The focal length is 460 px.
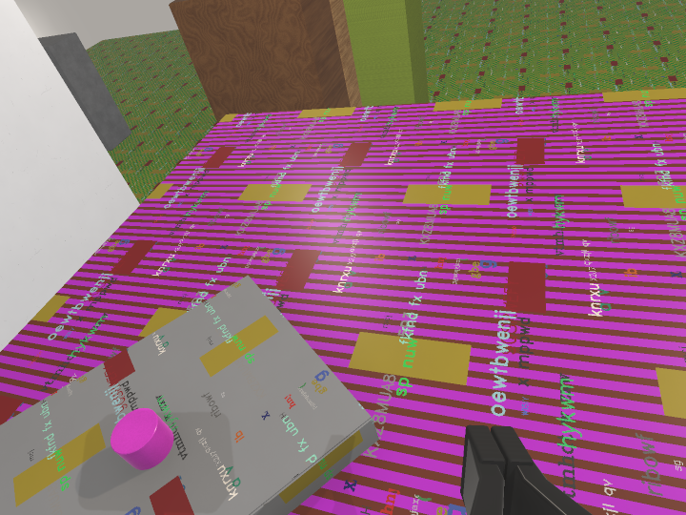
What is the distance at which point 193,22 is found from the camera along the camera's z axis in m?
1.676

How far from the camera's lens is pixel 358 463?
0.274m

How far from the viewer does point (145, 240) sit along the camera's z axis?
1.620 feet

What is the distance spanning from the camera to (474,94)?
253.0cm

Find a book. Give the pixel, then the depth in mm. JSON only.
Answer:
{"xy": [218, 414], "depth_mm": 286}

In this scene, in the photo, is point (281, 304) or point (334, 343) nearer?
point (334, 343)

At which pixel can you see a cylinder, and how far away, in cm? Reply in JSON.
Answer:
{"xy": [142, 439], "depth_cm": 25.9}

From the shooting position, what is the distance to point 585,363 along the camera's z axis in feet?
0.953

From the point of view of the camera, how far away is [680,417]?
0.256 m

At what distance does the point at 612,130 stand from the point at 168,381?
47.6 cm

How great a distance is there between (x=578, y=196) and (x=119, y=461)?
16.02 inches

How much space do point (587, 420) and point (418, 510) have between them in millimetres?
110

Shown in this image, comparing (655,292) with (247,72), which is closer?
(655,292)

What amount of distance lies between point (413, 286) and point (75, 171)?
0.698 meters

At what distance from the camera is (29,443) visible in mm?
299

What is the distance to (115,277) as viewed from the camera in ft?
1.499

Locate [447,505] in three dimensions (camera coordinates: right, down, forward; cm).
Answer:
(5.6, 13.4, 24.7)

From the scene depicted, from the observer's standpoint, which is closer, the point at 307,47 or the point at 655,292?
the point at 655,292

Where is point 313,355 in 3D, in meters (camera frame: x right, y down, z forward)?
(-0.019, 0.065, 0.304)
